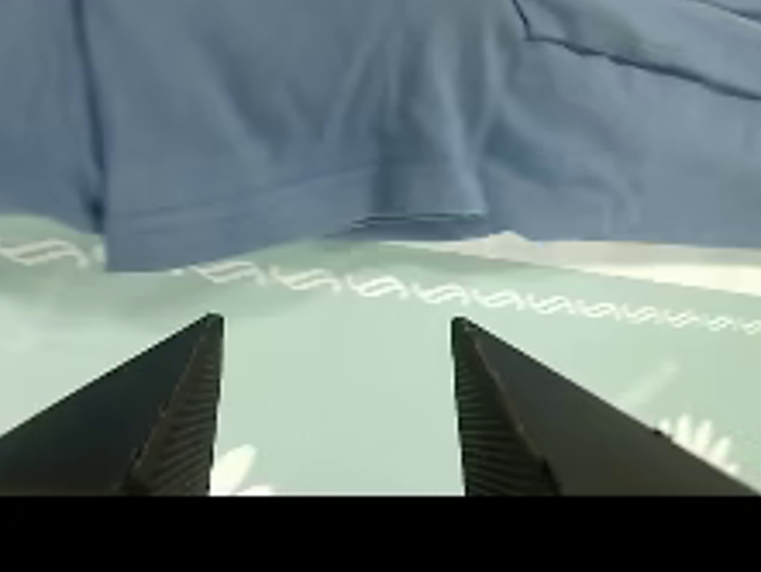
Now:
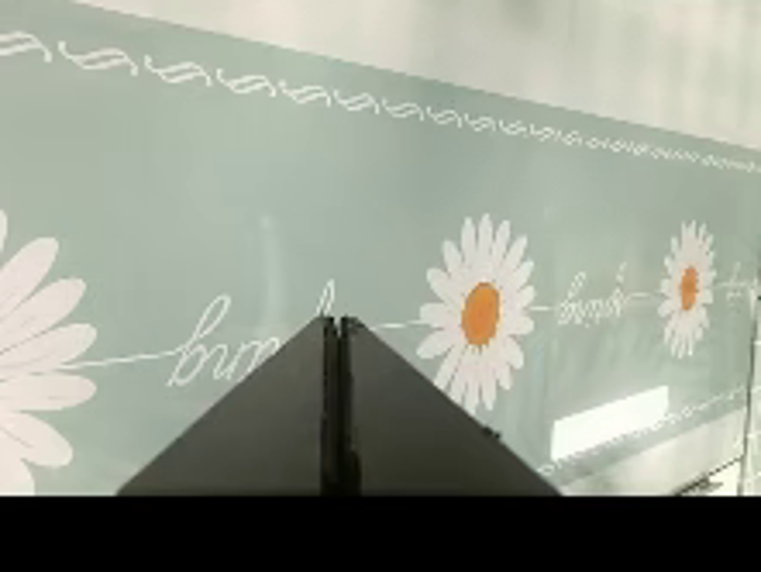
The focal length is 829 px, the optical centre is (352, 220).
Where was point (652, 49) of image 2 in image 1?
out of view
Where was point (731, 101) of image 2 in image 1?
out of view
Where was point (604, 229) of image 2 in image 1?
out of view
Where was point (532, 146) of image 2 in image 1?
[738, 340]
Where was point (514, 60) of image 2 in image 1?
[721, 252]
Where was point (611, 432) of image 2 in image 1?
out of view
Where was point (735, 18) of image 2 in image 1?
out of view
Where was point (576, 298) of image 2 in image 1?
out of view
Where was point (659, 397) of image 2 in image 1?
out of view
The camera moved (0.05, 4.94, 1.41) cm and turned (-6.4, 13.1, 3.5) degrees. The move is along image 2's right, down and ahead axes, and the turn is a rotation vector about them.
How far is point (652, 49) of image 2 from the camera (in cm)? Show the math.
Same point in image 1: out of view, so can't triangulate
Estimated depth ≈ 62.7 cm
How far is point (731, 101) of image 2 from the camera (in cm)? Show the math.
Same point in image 1: out of view, so can't triangulate
Estimated depth ≈ 75.1 cm
